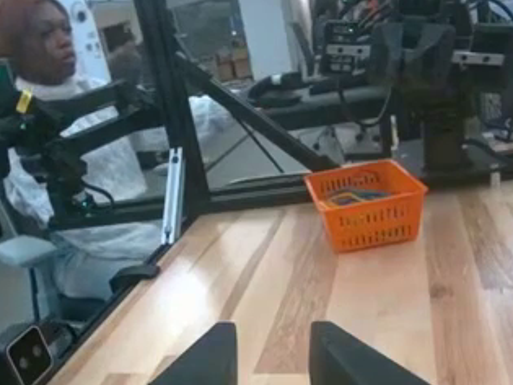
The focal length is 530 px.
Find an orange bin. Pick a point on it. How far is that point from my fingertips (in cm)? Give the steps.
Where the fingertips would meet: pixel (276, 342), depth ≈ 10.9 cm
Orange bin: pixel (368, 224), depth ≈ 56.4 cm
Ahead = object depth - fingertip depth = 56.4 - 10.9 = 45.5 cm
Right of the fingertips ≈ 14.3 cm
Down from the fingertips ≈ -4.8 cm
Total distance = √(ahead² + right² + down²) = √(45.5² + 14.3² + (-4.8)²) = 47.9 cm
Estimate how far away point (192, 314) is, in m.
0.525
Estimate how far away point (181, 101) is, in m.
0.774
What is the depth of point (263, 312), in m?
0.498
